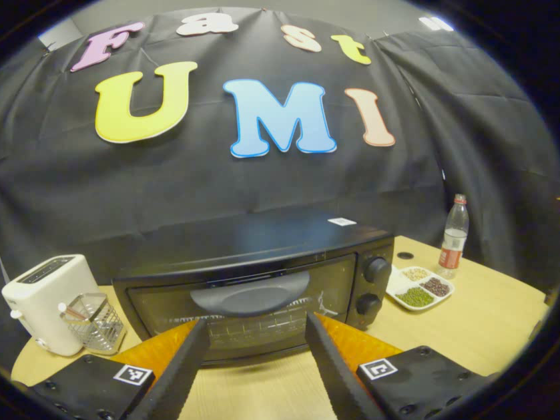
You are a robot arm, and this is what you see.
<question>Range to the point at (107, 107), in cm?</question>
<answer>43.5 cm</answer>
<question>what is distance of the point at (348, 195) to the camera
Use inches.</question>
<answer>28.4 in</answer>
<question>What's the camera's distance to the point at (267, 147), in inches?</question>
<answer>24.6 in</answer>
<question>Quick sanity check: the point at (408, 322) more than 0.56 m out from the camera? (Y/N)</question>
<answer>N</answer>
